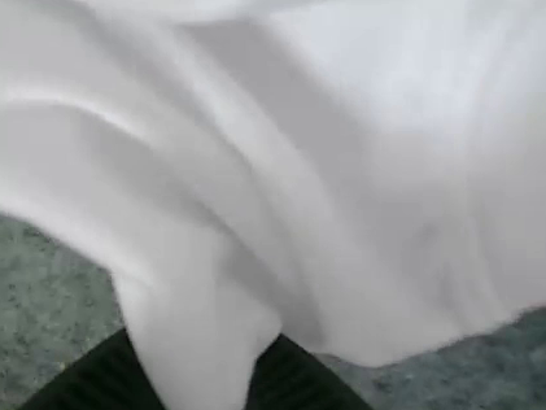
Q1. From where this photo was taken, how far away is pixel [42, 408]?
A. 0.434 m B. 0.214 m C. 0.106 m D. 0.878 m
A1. C

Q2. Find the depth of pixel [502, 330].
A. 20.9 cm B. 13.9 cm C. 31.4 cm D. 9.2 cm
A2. B

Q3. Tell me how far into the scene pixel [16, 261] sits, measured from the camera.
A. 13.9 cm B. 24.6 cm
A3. A

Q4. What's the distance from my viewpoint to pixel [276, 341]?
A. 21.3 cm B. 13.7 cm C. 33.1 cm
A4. B

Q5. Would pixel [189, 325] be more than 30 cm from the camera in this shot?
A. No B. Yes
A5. A

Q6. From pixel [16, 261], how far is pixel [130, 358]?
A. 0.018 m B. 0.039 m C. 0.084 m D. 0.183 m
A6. B

